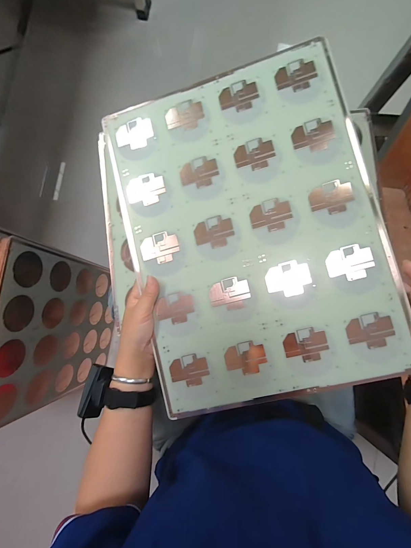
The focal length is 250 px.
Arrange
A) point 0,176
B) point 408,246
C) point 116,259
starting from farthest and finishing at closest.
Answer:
point 0,176
point 408,246
point 116,259

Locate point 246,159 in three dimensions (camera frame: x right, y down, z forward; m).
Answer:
(0.058, -0.153, 0.358)

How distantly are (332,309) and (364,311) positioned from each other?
1.49 inches

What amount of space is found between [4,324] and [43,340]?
0.11 meters

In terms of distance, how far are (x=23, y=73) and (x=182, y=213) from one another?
0.94 m

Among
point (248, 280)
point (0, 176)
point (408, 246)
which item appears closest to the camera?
point (248, 280)

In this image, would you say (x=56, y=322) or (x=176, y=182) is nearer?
(x=176, y=182)

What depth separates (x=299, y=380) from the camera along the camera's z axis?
0.30 meters

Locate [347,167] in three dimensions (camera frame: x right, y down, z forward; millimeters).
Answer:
(185, -136, 327)

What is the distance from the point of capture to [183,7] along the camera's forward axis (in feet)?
3.25

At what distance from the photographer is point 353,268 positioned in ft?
1.01

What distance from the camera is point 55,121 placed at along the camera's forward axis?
1011 millimetres

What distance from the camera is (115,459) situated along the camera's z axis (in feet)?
1.02

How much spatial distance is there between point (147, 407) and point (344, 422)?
35.7 cm

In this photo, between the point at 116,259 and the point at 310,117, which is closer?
the point at 310,117

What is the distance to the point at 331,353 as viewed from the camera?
301 mm

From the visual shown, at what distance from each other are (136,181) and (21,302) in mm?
303

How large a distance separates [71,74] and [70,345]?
96.5 centimetres

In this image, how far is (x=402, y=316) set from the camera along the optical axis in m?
0.29

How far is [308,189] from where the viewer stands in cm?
33.5

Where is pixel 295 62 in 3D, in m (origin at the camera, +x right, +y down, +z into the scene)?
(0.124, -0.281, 0.359)

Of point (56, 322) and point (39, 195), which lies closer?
point (56, 322)

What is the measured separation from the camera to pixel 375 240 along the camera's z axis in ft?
1.00
